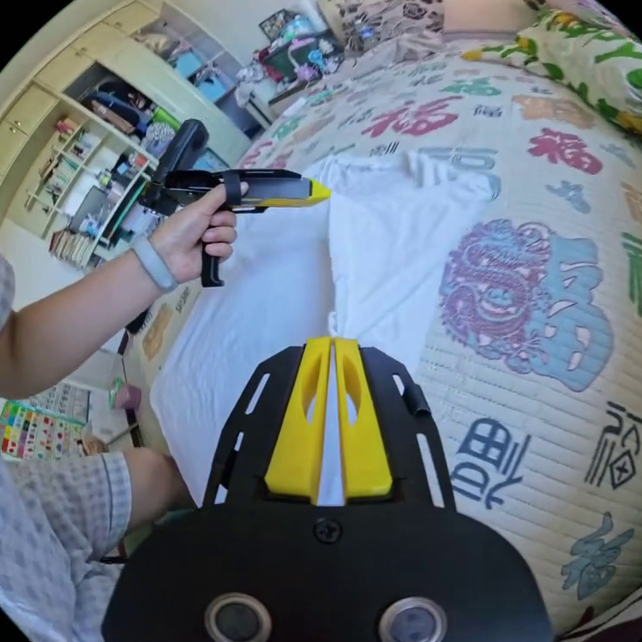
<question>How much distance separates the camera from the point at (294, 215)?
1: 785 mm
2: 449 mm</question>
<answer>2: 449 mm</answer>
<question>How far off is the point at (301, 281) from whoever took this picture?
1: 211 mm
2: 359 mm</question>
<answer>2: 359 mm</answer>
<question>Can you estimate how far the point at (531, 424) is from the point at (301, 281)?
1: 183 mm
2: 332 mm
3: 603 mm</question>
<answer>2: 332 mm</answer>
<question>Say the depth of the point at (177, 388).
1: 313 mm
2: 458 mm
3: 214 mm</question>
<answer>2: 458 mm</answer>
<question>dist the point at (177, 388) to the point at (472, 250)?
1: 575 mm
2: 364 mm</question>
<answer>1: 575 mm</answer>
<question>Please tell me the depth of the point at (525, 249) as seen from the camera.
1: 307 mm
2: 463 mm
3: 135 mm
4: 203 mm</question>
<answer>4: 203 mm</answer>
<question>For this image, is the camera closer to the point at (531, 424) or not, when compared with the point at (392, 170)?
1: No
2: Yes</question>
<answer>2: Yes</answer>
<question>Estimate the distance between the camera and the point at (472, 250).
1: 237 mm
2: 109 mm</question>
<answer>1: 237 mm</answer>
